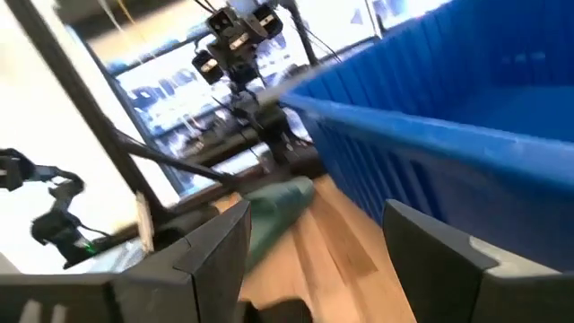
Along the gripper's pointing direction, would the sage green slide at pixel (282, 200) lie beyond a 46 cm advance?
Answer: no
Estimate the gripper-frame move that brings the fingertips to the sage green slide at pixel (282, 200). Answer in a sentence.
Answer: In the end effector's own frame, reaching the sage green slide at pixel (282, 200) takes a move of 2.9 cm left, 18.3 cm down and 35.3 cm forward.
